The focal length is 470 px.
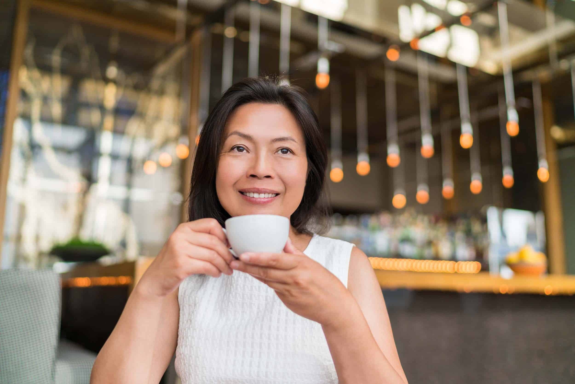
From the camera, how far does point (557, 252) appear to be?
20.4 feet

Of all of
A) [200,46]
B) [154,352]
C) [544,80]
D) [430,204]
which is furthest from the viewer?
[430,204]

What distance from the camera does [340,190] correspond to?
8922 millimetres

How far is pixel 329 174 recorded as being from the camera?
23.7 feet

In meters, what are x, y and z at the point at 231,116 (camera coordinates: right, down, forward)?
(-0.12, -0.16, 0.98)

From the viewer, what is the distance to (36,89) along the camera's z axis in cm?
453

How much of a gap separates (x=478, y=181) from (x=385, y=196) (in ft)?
11.4

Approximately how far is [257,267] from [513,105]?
13.0ft

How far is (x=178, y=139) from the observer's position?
4988 millimetres

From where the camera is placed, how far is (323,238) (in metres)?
1.07

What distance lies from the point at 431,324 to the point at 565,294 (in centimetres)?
113

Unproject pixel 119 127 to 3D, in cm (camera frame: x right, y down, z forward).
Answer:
(-176, -68, 496)

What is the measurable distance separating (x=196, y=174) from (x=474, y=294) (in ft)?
6.56

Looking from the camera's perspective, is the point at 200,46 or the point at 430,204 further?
the point at 430,204

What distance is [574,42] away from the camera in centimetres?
530

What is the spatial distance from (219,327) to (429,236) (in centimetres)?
549

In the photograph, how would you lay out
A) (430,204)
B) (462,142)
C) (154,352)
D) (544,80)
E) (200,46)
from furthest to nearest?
(430,204)
(544,80)
(200,46)
(462,142)
(154,352)

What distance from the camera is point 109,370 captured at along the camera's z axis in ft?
2.63

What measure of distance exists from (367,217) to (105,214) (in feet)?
13.8

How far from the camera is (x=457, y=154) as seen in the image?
817cm

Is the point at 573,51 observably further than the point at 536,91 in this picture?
No

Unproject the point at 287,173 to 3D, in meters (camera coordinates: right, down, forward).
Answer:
(0.00, -0.04, 0.91)
